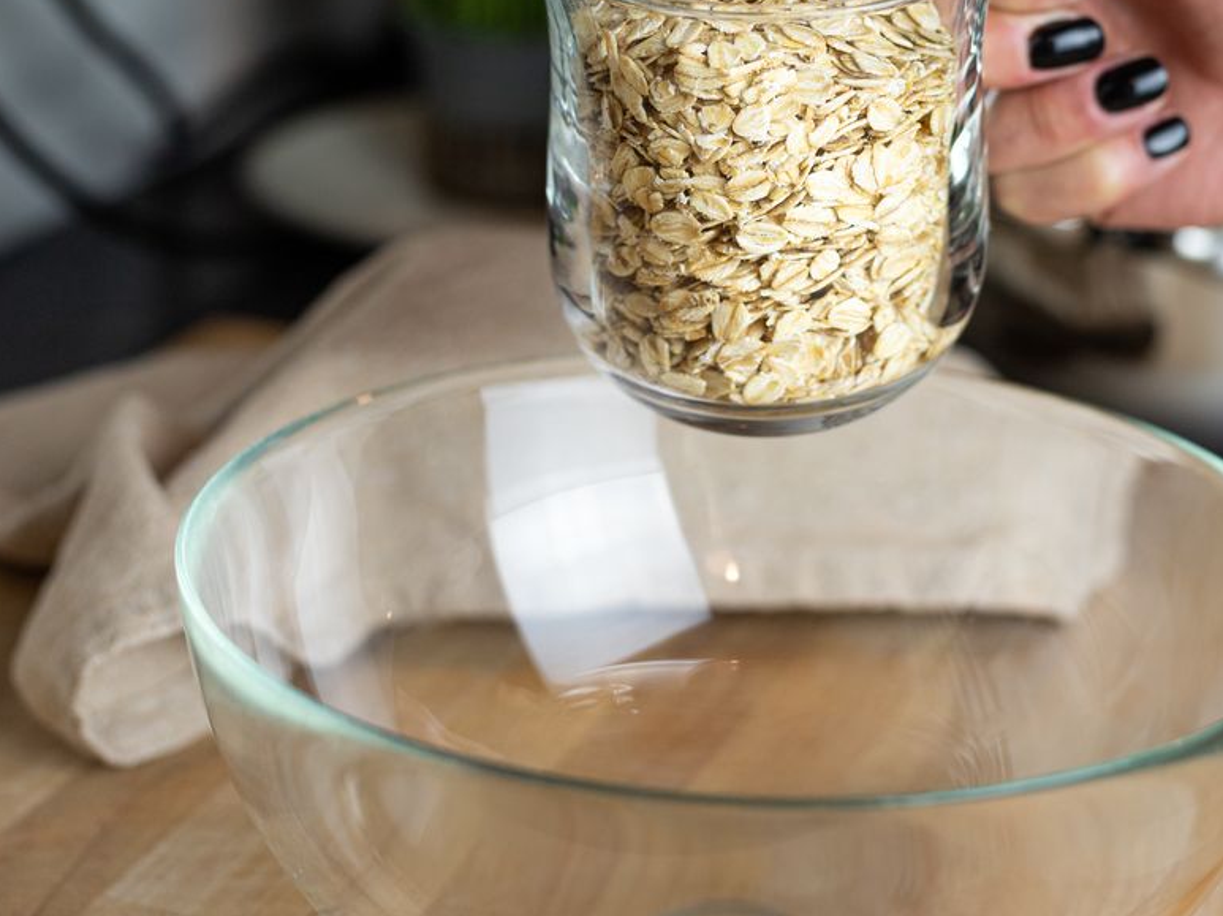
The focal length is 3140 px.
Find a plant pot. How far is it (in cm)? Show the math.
Position in the image: (486, 113)
Endpoints: (464, 29), (508, 204)
Apparent span = sqrt((508 - 464)^2 + (204 - 29)^2) = 180 px
True span: about 6.4 cm
Depth = focal length * true span / apparent span = 3140 * 6.4 / 180 = 111.6 cm
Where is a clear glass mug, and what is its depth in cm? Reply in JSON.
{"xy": [769, 114], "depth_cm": 58.5}
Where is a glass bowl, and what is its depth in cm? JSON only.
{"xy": [745, 684], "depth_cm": 72.0}
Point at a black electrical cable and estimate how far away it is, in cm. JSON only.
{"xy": [19, 141], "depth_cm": 103.8}
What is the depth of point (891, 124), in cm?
59.6
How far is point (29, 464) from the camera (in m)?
0.783
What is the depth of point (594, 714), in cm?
69.4
